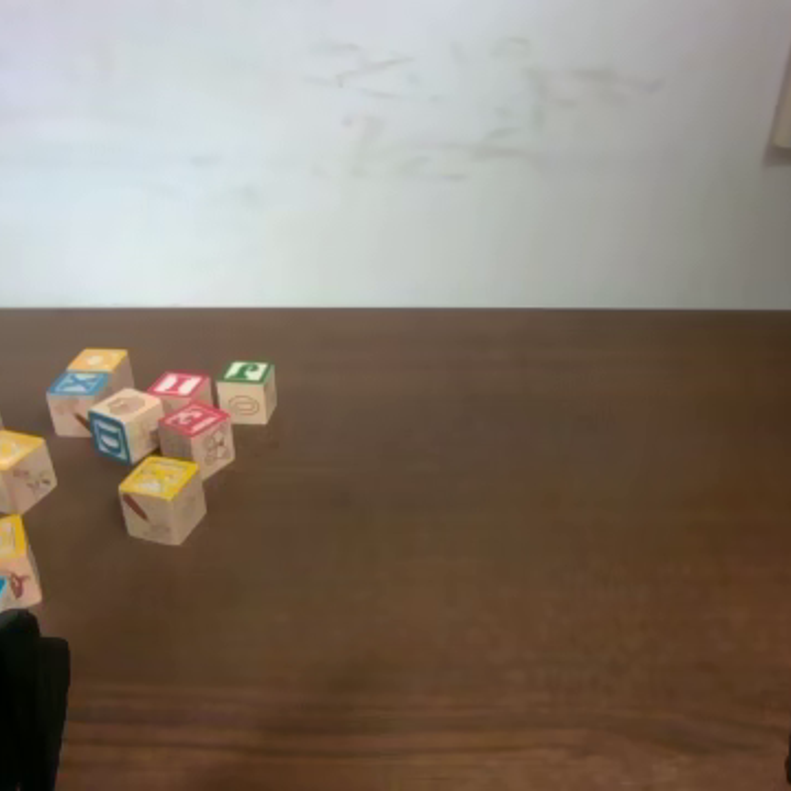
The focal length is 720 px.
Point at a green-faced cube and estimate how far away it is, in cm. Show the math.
Location: (249, 381)
Edge pixels: (246, 361), (246, 422)
Span in the image = 422 − 361 = 61 px
Actual span ≈ 3.9 cm
Depth = focal length × actual span / span in the image = 720 × 3.9 / 61 = 46.0 cm
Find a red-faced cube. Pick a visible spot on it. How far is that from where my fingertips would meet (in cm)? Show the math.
Where the fingertips would meet: at (394, 655), depth ≈ 9.5 cm
Red-faced cube: at (194, 429), depth ≈ 39.5 cm
Ahead = object depth − fingertip depth = 39.5 − 9.5 = 30.0 cm
Right of the fingertips ≈ -11.1 cm
Down from the fingertips ≈ -1.5 cm
Straight-line distance = √(ahead² + right² + down²) = √(30.0² + (-11.1)² + (-1.5)²) = 32.0 cm
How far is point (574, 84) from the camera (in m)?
0.544
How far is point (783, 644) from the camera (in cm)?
30.9
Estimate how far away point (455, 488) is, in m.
0.403
